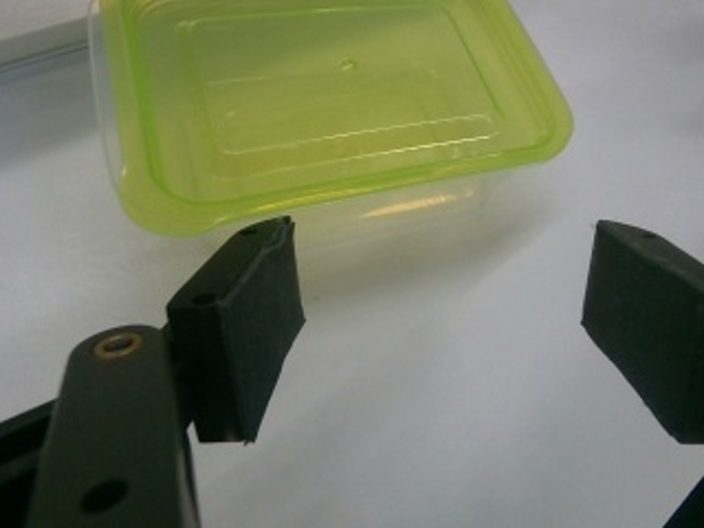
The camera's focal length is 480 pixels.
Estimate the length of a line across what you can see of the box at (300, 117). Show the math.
Actual size ~ 15.6 cm
Edges: (100, 117), (570, 117)
Apparent size = 570 - 100 = 470 px
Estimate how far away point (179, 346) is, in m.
0.07
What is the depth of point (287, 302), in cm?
10.1
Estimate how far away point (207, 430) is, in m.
0.08
